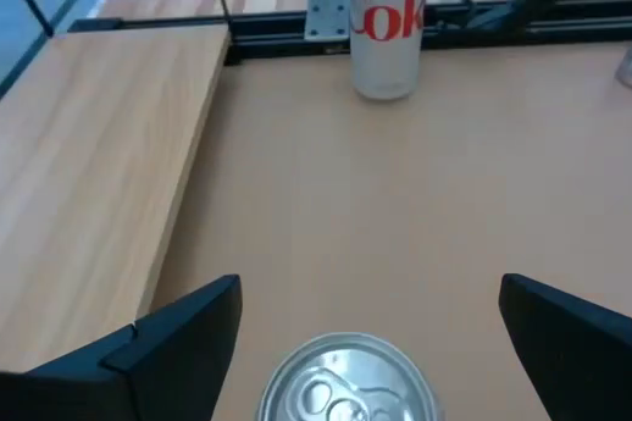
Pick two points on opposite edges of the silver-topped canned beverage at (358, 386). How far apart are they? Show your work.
Real size: about 5.6 cm
Edges: (266, 386), (427, 386)
Size in the image = 427 - 266 = 161 px
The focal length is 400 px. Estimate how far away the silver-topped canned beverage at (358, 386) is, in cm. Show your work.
Depth = focal length * real size / size in the image = 400 * 5.6 / 161 = 13.9 cm
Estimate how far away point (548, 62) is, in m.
0.434
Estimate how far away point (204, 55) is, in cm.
39.3
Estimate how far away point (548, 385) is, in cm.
8.7
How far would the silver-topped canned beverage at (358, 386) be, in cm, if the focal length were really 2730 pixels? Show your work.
Depth = focal length * real size / size in the image = 2730 * 5.6 / 161 = 95.0 cm
